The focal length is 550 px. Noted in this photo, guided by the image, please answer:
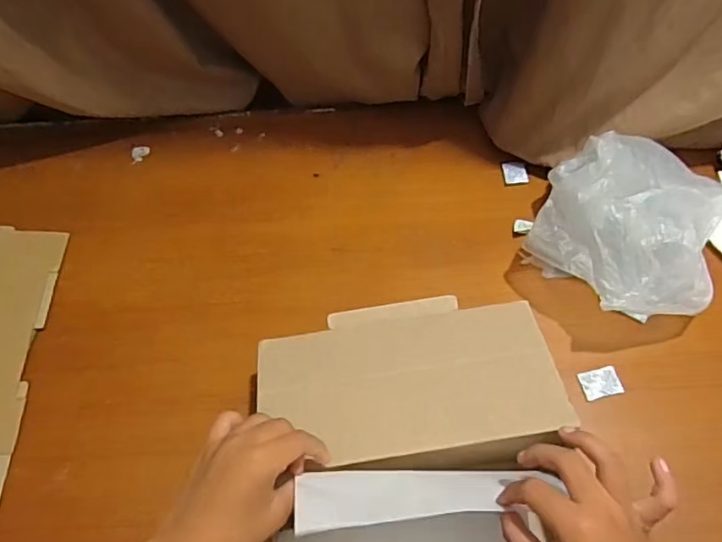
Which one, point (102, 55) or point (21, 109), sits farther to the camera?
point (21, 109)

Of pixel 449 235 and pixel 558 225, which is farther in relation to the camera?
pixel 449 235

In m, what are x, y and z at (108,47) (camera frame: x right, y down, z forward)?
(-0.304, -0.270, 0.673)

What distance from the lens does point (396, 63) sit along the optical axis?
2.213ft

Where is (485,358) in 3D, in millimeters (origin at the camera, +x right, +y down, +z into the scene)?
(114, 80, 506)

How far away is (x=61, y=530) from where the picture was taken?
0.517 metres

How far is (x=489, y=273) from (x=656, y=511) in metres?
0.333

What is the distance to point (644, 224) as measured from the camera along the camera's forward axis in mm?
529

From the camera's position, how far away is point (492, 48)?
672mm

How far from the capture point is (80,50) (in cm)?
65.0

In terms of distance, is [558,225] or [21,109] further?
[21,109]

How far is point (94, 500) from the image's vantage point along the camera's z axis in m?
0.533

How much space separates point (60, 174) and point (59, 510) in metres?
0.422

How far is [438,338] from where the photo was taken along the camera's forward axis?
52.4 centimetres

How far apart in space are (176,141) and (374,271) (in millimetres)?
334

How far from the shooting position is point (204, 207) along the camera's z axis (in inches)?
27.25

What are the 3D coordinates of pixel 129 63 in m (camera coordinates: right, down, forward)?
(-0.290, -0.259, 0.699)

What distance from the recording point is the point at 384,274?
26.21 inches

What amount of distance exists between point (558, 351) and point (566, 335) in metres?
0.020

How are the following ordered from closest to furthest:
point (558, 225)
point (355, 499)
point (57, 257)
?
1. point (355, 499)
2. point (558, 225)
3. point (57, 257)

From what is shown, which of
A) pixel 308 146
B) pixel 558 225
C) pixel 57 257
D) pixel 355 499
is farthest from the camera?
pixel 308 146

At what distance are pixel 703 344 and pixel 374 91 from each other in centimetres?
48.6

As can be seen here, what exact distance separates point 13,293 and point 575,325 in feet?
2.068
